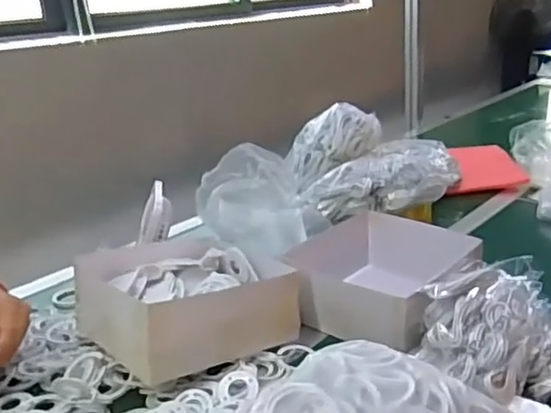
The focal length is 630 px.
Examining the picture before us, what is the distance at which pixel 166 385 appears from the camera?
733 mm

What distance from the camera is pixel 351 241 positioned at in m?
0.957

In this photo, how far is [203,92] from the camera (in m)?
2.431

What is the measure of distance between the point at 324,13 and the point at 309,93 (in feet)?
1.136

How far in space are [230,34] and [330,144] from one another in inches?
49.97

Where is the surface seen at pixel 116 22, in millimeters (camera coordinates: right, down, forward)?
(-487, -573, 2083)

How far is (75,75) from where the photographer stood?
2.027 meters

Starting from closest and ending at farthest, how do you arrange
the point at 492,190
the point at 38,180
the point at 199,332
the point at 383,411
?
the point at 383,411, the point at 199,332, the point at 492,190, the point at 38,180

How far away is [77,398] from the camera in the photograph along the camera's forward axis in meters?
0.735

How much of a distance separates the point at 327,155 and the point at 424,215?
0.810 ft

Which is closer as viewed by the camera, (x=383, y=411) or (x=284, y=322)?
(x=383, y=411)

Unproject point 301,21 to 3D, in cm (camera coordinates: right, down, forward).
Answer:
(11.5, -75.1, 260.5)

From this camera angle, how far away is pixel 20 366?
80.8 cm

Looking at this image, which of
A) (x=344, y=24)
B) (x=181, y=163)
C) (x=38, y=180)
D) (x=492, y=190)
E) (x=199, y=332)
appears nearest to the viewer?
(x=199, y=332)

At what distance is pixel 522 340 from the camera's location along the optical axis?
669 millimetres

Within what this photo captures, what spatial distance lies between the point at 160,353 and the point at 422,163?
575 millimetres

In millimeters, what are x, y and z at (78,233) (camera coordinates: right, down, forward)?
(-623, 88, 2144)

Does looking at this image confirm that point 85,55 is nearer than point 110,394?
No

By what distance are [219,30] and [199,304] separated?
1.804 m

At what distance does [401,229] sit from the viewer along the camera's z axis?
96.6 centimetres

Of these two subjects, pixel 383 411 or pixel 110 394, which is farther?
pixel 110 394

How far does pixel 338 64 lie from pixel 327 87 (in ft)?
0.374

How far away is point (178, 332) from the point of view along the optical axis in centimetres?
70.0
